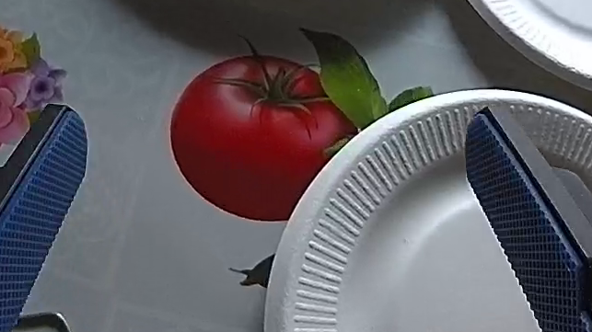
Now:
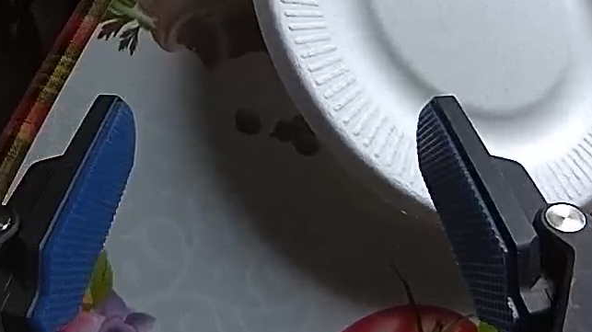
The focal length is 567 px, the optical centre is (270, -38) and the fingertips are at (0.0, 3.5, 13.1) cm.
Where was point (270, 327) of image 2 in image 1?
[146, 72]
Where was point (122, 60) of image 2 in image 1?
out of view
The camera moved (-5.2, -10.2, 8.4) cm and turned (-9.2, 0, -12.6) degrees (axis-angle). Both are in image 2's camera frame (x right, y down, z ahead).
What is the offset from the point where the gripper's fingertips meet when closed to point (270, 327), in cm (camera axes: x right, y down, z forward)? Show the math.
In image 1: (146, 72)
Lens distortion: too large to triangulate
Depth ≈ 13.1 cm
Right of the camera ≈ 0.0 cm
Down from the camera ≈ 9.9 cm
From the fingertips = (right, down, depth) - fingertips = (0.0, 9.9, 13.1) - (0.0, 3.5, 13.1) = (0.0, 6.4, 0.0) cm
If I closed now, would that point be between the fingertips? no
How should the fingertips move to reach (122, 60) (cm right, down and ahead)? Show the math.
In image 1: out of view, so can't triangulate
Depth ≈ 15.2 cm
Right of the camera ≈ -4.1 cm
Down from the camera ≈ 2.7 cm
From the fingertips = (right, down, depth) - fingertips = (-4.1, 2.7, 15.2) - (0.0, 3.5, 13.1) = (-4.1, -0.8, 2.1) cm
If I closed now, would that point be between the fingertips? no
